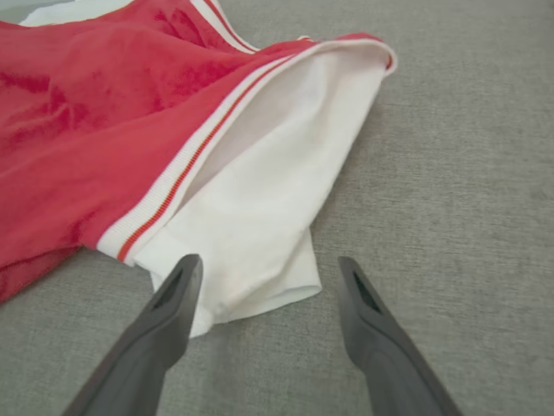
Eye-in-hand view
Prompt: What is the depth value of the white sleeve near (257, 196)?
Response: approx. 14.0cm

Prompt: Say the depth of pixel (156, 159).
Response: approx. 14.9cm

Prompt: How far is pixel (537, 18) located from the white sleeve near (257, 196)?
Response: approx. 23.7cm

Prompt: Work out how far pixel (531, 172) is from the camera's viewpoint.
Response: approx. 15.7cm

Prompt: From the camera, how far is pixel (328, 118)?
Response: approx. 14.6cm

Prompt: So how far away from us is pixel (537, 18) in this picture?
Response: approx. 22.3cm

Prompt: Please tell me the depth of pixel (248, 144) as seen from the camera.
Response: approx. 14.3cm

